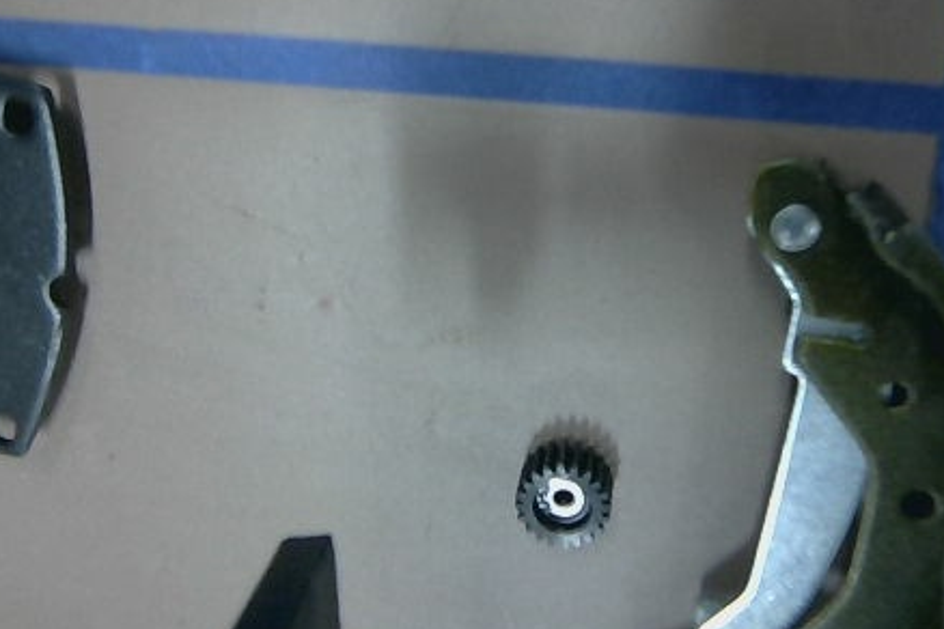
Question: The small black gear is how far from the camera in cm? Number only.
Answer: 22.3

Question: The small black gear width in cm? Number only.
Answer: 2.1

